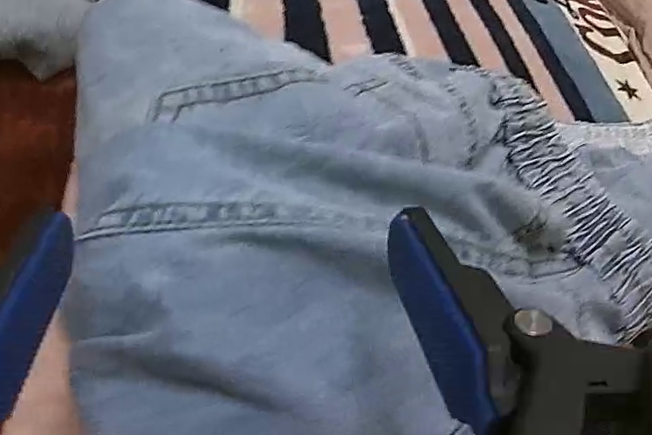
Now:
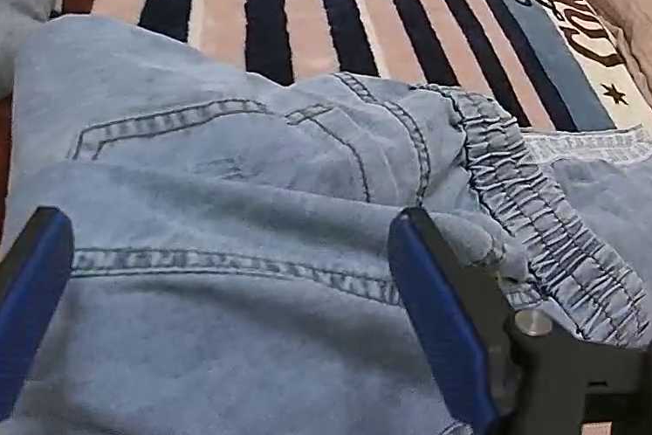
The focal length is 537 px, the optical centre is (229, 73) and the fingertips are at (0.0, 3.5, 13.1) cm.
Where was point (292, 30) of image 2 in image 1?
[327, 18]
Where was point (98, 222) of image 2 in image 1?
[186, 180]
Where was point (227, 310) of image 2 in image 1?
[315, 262]
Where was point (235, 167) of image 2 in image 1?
[308, 132]
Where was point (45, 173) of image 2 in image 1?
[124, 135]
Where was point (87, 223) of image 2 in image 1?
[176, 181]
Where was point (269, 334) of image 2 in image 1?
[351, 286]
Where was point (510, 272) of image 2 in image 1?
[551, 239]
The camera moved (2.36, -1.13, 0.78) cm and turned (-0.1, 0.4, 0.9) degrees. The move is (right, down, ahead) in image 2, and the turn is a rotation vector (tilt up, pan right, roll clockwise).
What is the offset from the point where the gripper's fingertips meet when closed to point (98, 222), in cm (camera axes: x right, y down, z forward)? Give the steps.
Match in image 1: (186, 180)
Lens distortion: too large to triangulate
Depth ≈ 14.7 cm
Right of the camera ≈ -3.8 cm
Down from the camera ≈ 4.3 cm
Offset = (right, down, depth) - fingertips = (-3.8, 4.3, 14.7) - (0.0, 3.5, 13.1) = (-3.8, 0.8, 1.6) cm
If I closed now, would that point be between the fingertips? maybe
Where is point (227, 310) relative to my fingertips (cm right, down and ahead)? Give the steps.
Match in image 1: (315, 262)
Lens distortion: significant, but it mostly cancels in the depth
Corrected for the turn = (315, 262) rotated by (0.1, -0.4, -0.9) degrees = (314, 259)
Disparity in x = 314 - 227 = 87 px
Pixels from centre = 314 - 229 = 85 px
Depth = (focal length × move right - pixels from centre × move ahead) / disparity = (537 × 2.36 - 85 × 0.78) / 87 = (1267.32 - 66.3) / 87 = 1201.02 / 87 = 13.8 cm
Right of the camera ≈ -0.1 cm
Down from the camera ≈ 6.5 cm
Offset = (right, down, depth) - fingertips = (-0.1, 6.5, 13.8) - (0.0, 3.5, 13.1) = (-0.1, 3.0, 0.7) cm
If I closed now, would that point be between the fingertips? no
